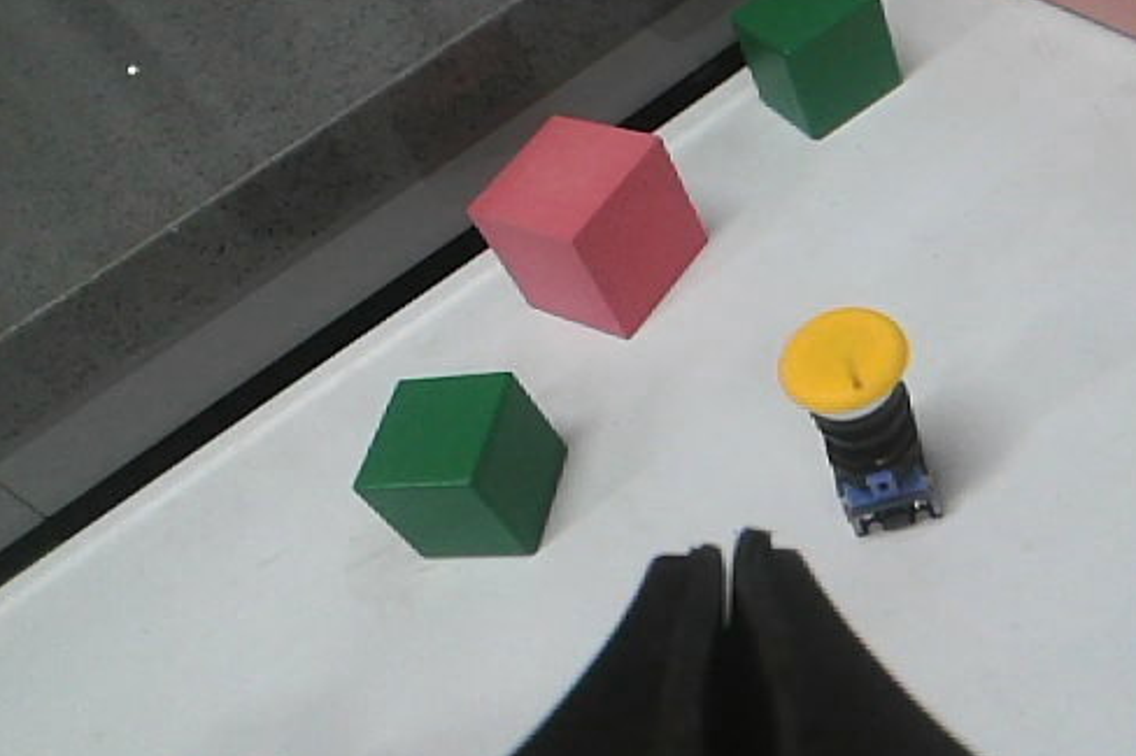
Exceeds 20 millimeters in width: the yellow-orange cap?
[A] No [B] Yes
[B]
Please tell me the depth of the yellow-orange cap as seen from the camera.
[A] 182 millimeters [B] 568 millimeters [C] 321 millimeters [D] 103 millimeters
[C]
